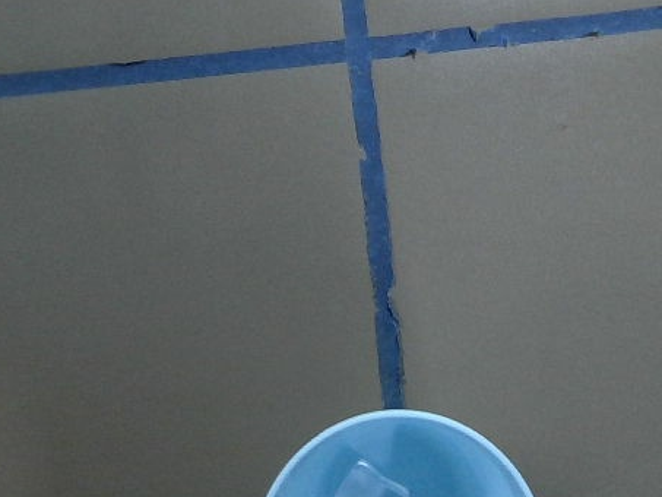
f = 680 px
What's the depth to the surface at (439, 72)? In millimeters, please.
279
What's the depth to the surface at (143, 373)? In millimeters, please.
270
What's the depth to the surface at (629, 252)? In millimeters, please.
262
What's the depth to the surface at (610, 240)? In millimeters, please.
263
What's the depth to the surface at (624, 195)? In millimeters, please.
265
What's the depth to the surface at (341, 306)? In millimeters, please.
268
